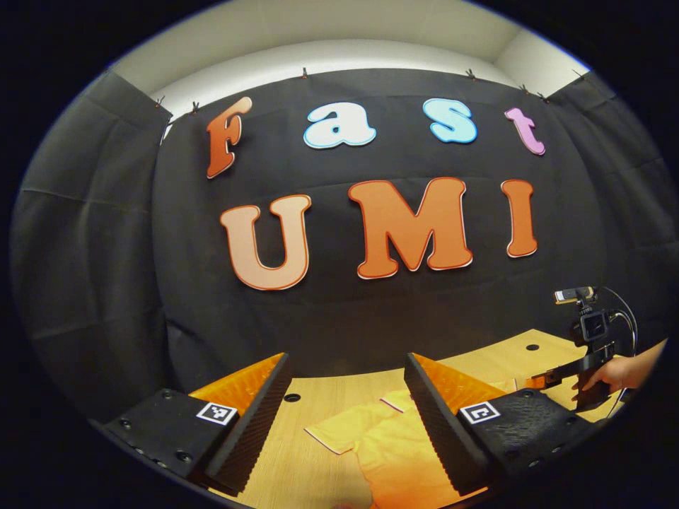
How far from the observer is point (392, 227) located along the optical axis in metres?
0.66

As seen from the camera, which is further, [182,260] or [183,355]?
[182,260]

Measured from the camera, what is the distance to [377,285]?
26.66 inches

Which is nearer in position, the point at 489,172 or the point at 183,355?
the point at 183,355

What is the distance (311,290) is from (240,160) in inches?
22.62

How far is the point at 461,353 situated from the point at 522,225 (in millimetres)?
598

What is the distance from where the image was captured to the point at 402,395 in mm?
500

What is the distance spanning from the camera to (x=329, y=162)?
67.3 centimetres

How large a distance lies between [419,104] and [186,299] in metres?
1.21

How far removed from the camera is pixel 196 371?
578 mm

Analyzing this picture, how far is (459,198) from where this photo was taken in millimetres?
655

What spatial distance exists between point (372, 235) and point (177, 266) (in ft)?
2.33

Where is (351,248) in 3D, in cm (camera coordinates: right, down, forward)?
(3.5, -2.1, 67.7)

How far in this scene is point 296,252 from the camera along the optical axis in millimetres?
684

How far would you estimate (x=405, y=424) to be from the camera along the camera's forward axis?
1.209 ft

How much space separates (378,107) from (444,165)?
0.35 m

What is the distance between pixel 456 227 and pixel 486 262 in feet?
0.59

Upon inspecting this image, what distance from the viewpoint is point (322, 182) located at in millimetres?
676

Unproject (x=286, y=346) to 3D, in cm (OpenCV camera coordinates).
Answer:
(-18.1, 35.2, 69.7)

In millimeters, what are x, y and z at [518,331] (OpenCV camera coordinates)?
(741, 362, 665)
